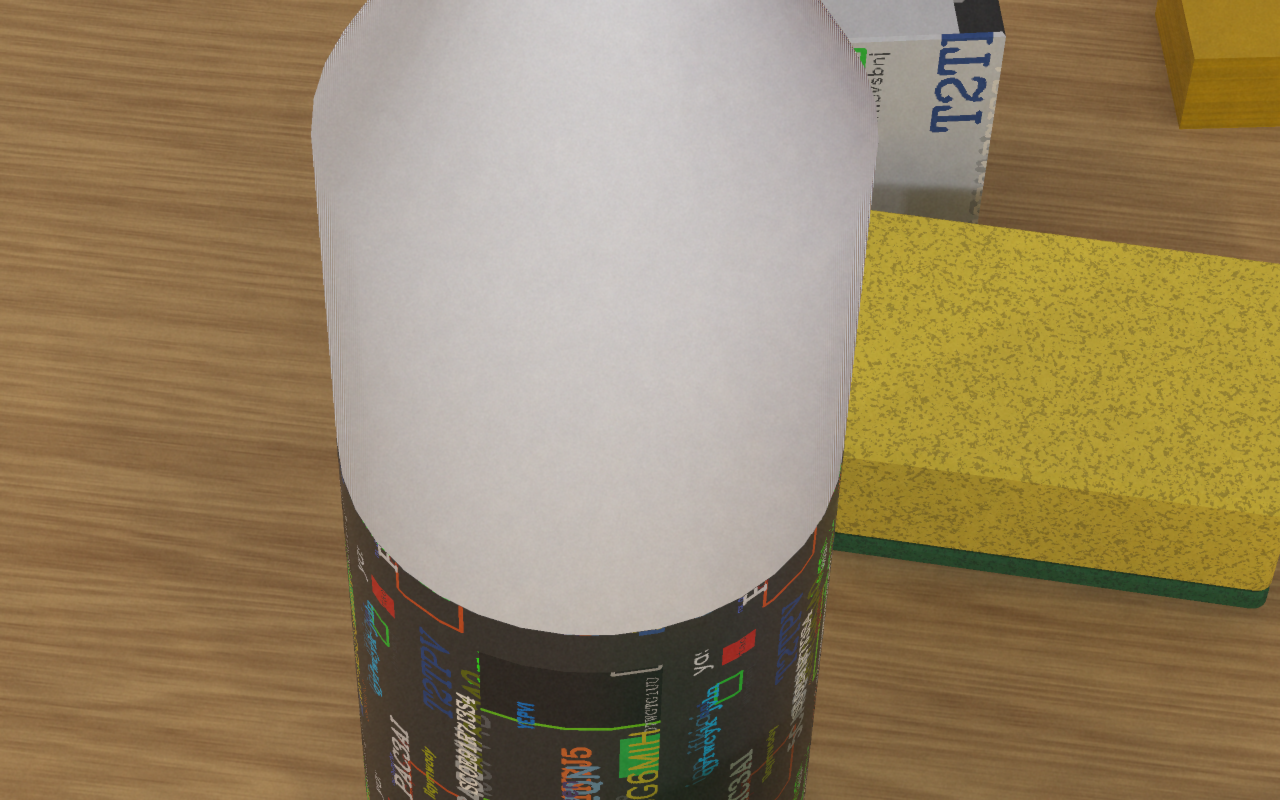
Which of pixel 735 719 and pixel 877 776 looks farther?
pixel 877 776

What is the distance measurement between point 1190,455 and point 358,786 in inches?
7.64

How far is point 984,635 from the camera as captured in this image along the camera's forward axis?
2.410 ft

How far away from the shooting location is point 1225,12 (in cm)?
82.2

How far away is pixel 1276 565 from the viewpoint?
74.8cm

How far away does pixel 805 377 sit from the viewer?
0.52m

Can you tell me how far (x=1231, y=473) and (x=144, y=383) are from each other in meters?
0.25

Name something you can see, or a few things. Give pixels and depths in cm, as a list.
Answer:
- sponge (1065, 411): 72.6 cm

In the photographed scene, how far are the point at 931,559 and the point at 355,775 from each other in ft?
0.46

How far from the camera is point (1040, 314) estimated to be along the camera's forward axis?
74.3 cm

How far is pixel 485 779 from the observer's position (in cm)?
58.8

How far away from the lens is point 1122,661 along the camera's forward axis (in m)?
0.73

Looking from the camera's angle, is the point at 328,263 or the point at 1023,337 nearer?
the point at 328,263

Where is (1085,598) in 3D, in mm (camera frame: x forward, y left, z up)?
(741, -100, -45)

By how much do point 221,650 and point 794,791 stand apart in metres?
0.16

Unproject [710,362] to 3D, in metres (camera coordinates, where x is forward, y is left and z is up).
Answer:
(0.495, -0.011, 0.006)

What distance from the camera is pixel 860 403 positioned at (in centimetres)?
72.6

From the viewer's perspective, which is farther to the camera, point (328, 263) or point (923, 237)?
point (923, 237)
